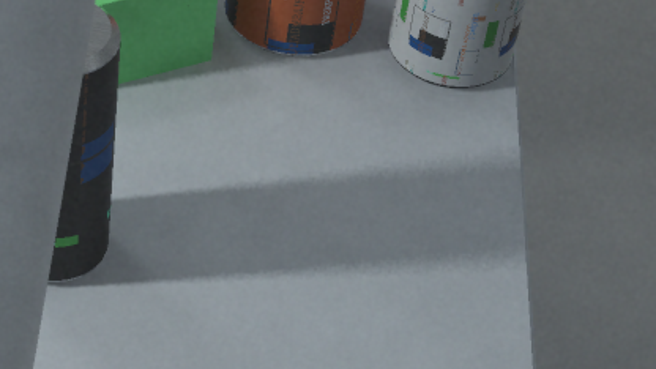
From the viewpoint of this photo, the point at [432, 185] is 96 cm away.
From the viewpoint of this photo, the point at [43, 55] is 42 cm away.
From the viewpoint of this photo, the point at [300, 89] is 100 cm away.
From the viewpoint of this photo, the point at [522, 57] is 200 cm away.
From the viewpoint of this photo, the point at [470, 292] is 91 cm away.
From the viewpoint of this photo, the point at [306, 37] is 101 cm away.
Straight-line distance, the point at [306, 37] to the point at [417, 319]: 18 cm.
